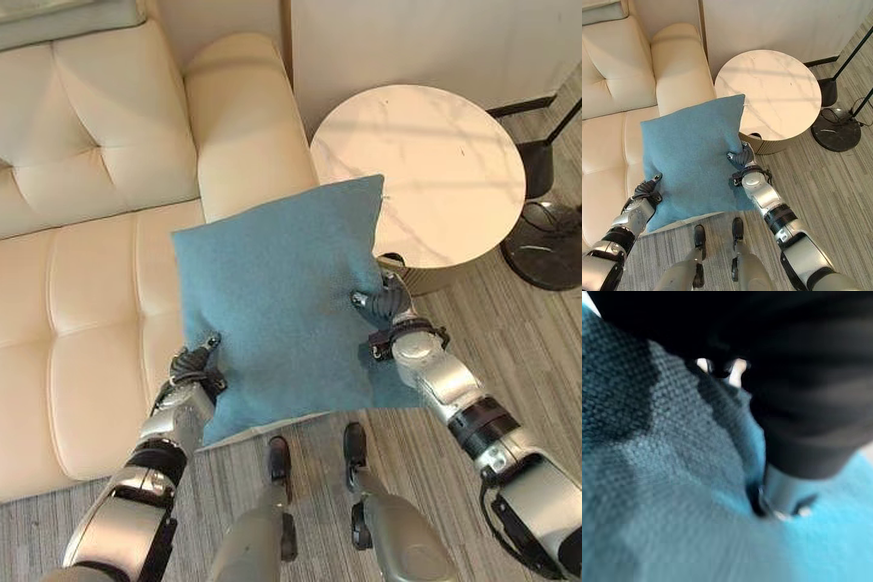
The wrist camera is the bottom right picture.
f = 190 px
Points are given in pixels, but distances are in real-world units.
Distance (the spot at <815, 455>, the spot at <716, 548>): 61 millimeters.
depth reading for the spot at <671, 511>: 89 millimeters.
the spot at <629, 547> depth (from camera): 72 millimeters.
the spot at <671, 511> / the spot at <676, 544> distance: 15 millimeters.
camera-to-spot at <760, 420> distance: 72 millimeters.
